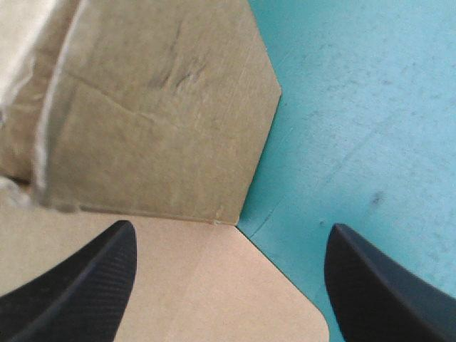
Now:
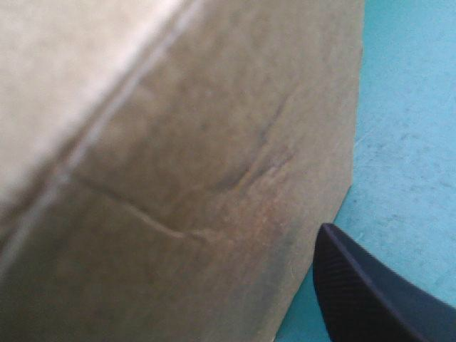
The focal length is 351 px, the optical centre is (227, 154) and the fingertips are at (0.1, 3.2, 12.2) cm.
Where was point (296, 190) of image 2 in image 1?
[221, 94]
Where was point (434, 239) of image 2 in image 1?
[344, 126]
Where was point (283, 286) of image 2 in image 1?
[234, 173]
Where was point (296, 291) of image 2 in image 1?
[249, 181]
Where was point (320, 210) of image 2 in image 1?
[251, 113]
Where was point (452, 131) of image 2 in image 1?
[359, 37]
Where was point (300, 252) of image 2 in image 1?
[242, 147]
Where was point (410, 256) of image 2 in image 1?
[326, 140]
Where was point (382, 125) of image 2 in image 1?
[305, 38]
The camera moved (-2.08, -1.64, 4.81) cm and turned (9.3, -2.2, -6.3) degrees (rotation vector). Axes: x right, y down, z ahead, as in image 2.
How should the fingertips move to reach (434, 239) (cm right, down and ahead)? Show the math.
Match in image 1: (344, 126)
Lens distortion: small
Without the rotation = (344, 126) rotated by (-9.3, 2.2, 6.3) degrees = (359, 197)
Parallax in x = 359 - 434 = -75 px
Pixels from centre = 359 - 227 = 132 px
Depth = (focal length · move right - pixels from centre · move ahead) / parallax = (351 · (-2.08) - 132 · 4.81) / (-75) = (-730.08 - 634.92) / (-75) = -1365 / (-75) = 18.2 cm
Right of the camera = (x - centre x) · depth / focal length = (434 - 227) · 18.2 / 351 = 10.7 cm
Down from the camera = (y - centre y) · depth / focal length = (239 - 154) · 18.2 / 351 = 4.4 cm
From the fingertips = (right, down, depth) - fingertips = (10.7, 4.4, 18.2) - (0.1, 3.2, 12.2) = (10.6, 1.2, 6.0) cm
Between the fingers? no
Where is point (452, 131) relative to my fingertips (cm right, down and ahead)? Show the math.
Match in image 1: (359, 37)
Lens distortion: small
Without the rotation = (359, 37) rotated by (-9.3, 2.2, 6.3) degrees = (378, 111)
Parallax in x = 378 - 452 = -74 px
Pixels from centre = 378 - 227 = 151 px
Depth = (focal length · move right - pixels from centre · move ahead) / parallax = (351 · (-2.08) - 151 · 4.81) / (-74) = (-730.08 - 726.31) / (-74) = -1456.39 / (-74) = 19.7 cm
Right of the camera = (x - centre x) · depth / focal length = (452 - 227) · 19.7 / 351 = 12.6 cm
Down from the camera = (y - centre y) · depth / focal length = (131 - 154) · 19.7 / 351 = -1.3 cm
From the fingertips = (right, down, depth) - fingertips = (12.6, -1.3, 19.7) - (0.1, 3.2, 12.2) = (12.5, -4.5, 7.5) cm
Between the fingers? no
